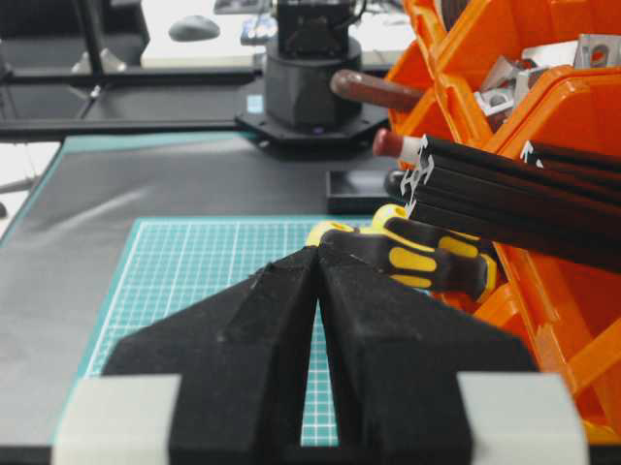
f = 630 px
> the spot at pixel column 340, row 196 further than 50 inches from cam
no
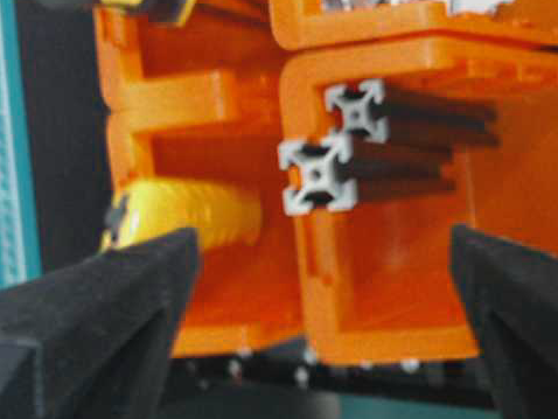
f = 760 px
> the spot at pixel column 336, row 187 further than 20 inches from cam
no
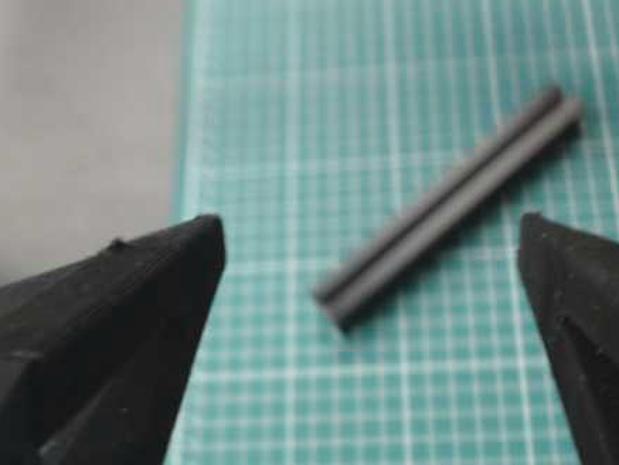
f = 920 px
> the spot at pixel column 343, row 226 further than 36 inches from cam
no
